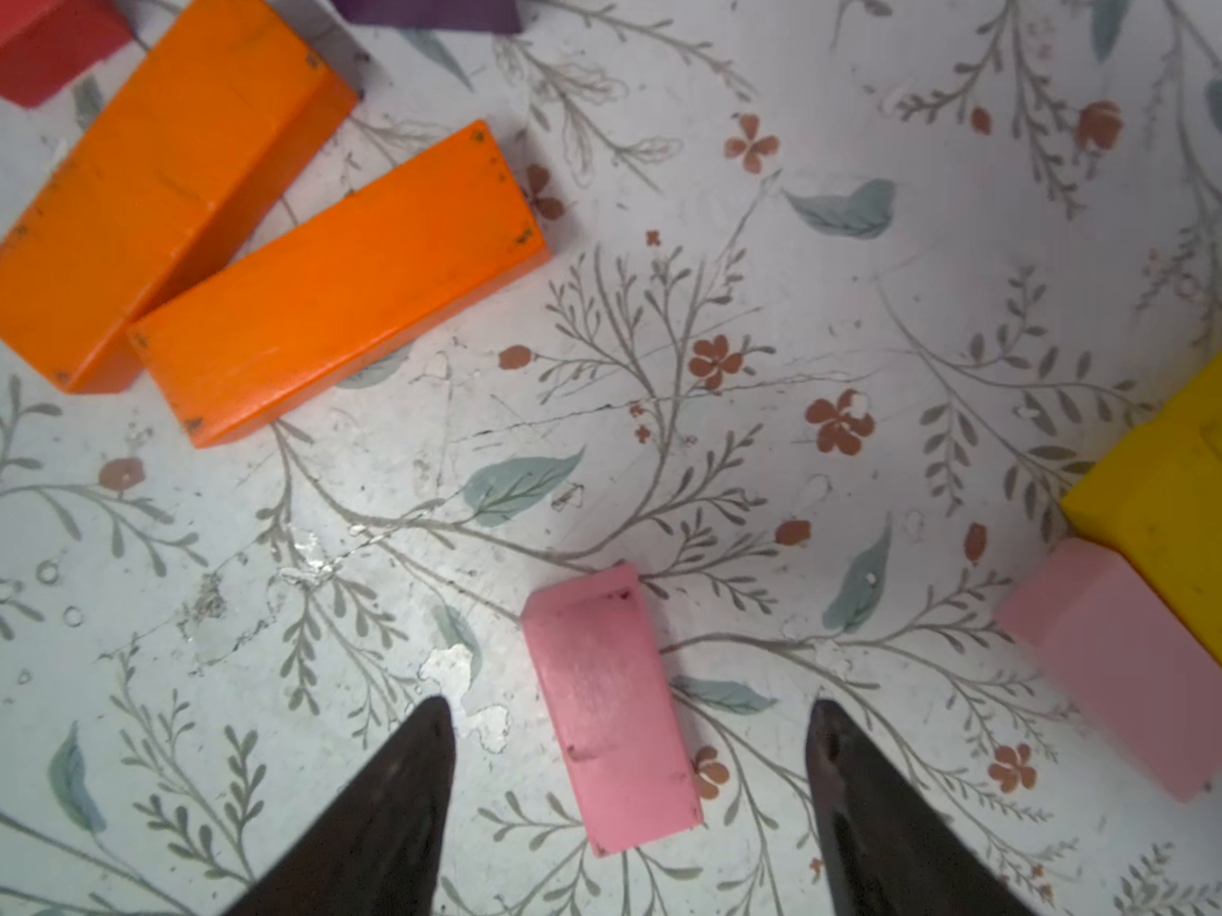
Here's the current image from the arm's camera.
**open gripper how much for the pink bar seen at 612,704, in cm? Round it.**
Approximately 3 centimeters.

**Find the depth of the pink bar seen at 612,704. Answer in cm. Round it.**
Close to 13 centimeters.

